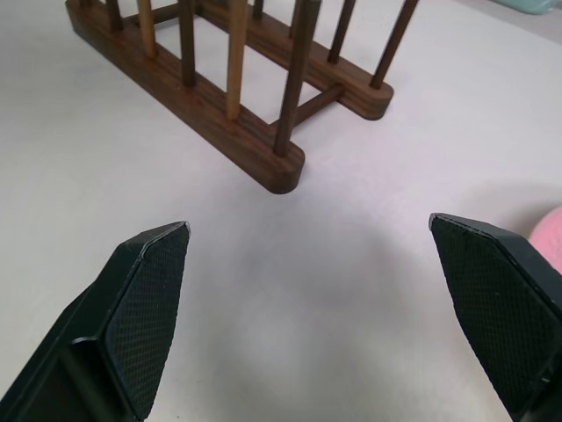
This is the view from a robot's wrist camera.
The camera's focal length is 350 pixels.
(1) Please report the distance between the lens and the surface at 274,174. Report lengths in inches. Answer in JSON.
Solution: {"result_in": 7}
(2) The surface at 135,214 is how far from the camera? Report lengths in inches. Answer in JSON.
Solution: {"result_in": 7}
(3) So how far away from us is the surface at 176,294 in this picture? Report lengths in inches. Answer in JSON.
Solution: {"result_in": 4}
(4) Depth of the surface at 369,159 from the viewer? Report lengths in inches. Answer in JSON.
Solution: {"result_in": 9}
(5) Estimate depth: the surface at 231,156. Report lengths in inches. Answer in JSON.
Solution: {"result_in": 8}
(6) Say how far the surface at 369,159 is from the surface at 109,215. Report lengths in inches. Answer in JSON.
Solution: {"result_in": 6}
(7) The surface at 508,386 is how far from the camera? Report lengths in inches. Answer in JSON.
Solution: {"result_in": 3}
